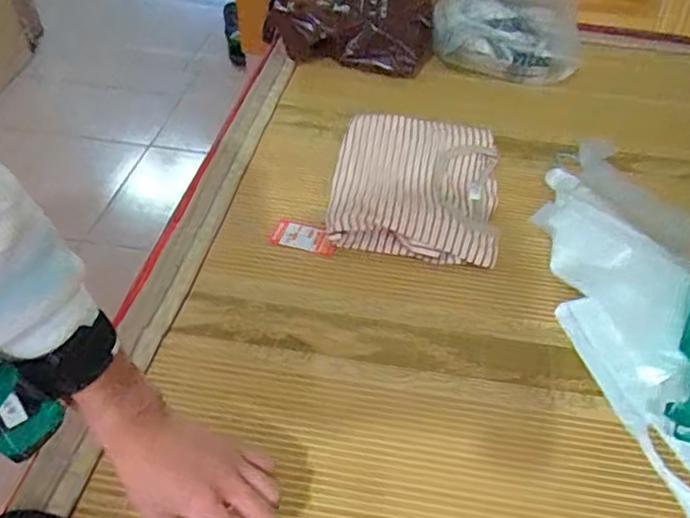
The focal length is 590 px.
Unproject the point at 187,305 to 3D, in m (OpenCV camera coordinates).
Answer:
(-0.188, 0.056, 0.731)

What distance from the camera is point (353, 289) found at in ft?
2.52

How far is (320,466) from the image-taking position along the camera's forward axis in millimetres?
597

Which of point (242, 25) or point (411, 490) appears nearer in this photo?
point (411, 490)

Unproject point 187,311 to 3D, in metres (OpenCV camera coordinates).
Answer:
(-0.187, 0.062, 0.723)

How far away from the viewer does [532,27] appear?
1111 millimetres

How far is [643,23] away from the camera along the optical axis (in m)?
1.33

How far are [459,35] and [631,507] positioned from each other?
0.84 meters

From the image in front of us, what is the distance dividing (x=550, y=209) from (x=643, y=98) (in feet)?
1.53

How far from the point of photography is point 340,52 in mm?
1144

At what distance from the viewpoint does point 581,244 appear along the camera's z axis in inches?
31.80

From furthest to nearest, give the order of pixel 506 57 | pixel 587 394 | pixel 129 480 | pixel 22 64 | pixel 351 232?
pixel 22 64 → pixel 506 57 → pixel 351 232 → pixel 587 394 → pixel 129 480

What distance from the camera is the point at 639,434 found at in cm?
61.9

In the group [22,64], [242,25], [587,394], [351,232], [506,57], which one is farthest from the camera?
[22,64]

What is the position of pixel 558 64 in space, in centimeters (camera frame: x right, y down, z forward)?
(40.9, -37.2, 111.1)

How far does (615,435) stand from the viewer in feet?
2.02

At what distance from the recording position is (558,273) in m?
0.78

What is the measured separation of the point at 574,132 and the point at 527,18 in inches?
9.46

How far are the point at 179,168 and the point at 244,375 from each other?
1.24 m

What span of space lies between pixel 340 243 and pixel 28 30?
1663 millimetres

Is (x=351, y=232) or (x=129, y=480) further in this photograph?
(x=351, y=232)

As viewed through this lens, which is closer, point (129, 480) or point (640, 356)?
point (129, 480)

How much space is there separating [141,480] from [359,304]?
14.09 inches
